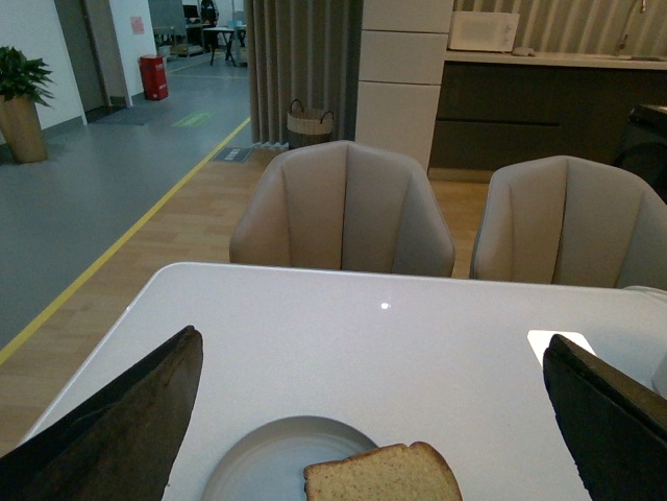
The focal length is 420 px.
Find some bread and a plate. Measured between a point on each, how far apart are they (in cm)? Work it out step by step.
Bread: pixel (397, 472), depth ≈ 39.0 cm
Plate: pixel (263, 467), depth ≈ 43.0 cm
Gap in the image plane ≈ 13.5 cm
Depth gap = 43.0 − 39.0 = 4.0 cm
Total distance = √(gap in the image plane² + depth gap²) = √(13.5² + 4.0²) = 14.1 cm
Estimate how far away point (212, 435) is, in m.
0.470
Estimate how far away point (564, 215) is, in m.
0.881
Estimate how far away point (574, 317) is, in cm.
69.2
